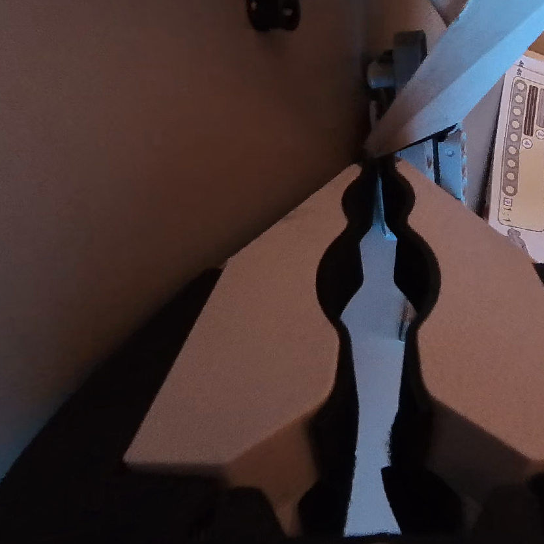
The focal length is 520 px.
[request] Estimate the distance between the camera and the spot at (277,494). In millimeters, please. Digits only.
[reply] 75
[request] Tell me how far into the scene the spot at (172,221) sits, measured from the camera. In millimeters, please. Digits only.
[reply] 100
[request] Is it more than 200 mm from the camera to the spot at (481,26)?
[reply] no
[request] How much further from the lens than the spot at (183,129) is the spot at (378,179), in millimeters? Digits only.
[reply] 48
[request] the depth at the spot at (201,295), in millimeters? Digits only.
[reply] 95
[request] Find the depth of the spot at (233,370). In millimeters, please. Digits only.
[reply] 81
